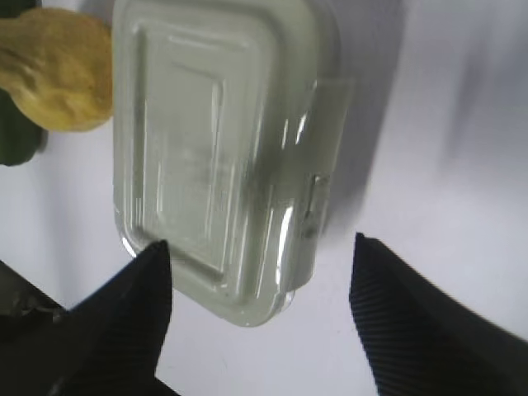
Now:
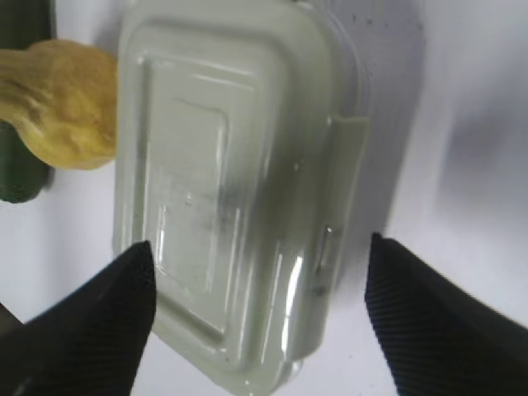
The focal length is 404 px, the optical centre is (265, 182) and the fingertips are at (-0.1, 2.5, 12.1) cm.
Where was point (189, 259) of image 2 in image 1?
[188, 210]
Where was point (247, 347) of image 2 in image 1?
[244, 284]
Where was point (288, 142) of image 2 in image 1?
[278, 104]
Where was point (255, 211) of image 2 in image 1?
[248, 169]
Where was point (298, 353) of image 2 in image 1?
[290, 286]
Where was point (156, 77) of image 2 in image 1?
[151, 46]
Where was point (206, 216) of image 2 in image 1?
[203, 171]
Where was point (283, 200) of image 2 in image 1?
[274, 158]
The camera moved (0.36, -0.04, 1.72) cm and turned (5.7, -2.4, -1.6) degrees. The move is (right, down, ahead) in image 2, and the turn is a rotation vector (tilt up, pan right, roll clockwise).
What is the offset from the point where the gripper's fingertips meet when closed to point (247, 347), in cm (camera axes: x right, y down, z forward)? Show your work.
In image 1: (244, 284)
Lens distortion: small, but there's too little parallax to triangulate reliably
Depth: about 14.4 cm
Right of the camera = (x - centre x) * depth / focal length = (247 - 265) * 14.4 / 404 = -0.6 cm
Down from the camera = (y - centre y) * depth / focal length = (347 - 182) * 14.4 / 404 = 5.9 cm
From the fingertips = (right, down, depth) - fingertips = (-0.6, 5.9, 14.4) - (-0.1, 2.5, 12.1) = (-0.5, 3.4, 2.3) cm
Between the fingers? no
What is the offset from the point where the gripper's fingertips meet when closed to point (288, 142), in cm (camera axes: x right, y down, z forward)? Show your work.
In image 1: (278, 104)
Lens distortion: small
Without the rotation = (278, 104) rotated by (-5.7, 2.4, 1.6) degrees = (296, 146)
Parallax in x = 296 - 288 = 8 px, too small to triangulate
Depth: about 12.0 cm
Right of the camera = (x - centre x) * depth / focal length = (288 - 265) * 12.0 / 404 = 0.7 cm
Down from the camera = (y - centre y) * depth / focal length = (142 - 182) * 12.0 / 404 = -1.2 cm
From the fingertips = (right, down, depth) - fingertips = (0.7, -1.2, 12.0) - (-0.1, 2.5, 12.1) = (0.8, -3.7, -0.1) cm
Between the fingers? no
